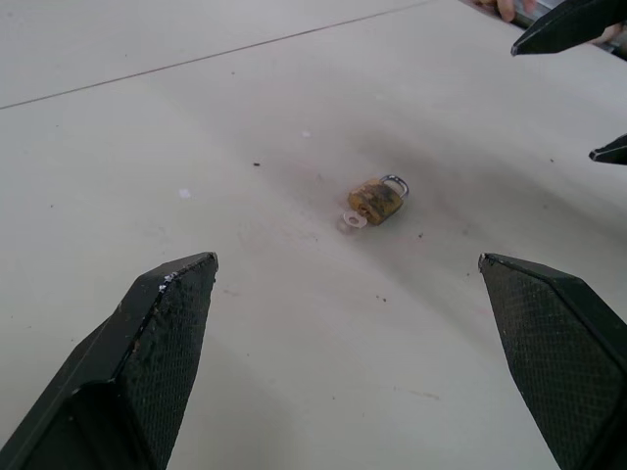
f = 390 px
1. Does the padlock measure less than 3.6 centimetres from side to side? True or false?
true
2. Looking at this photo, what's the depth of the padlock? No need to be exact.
21 centimetres.
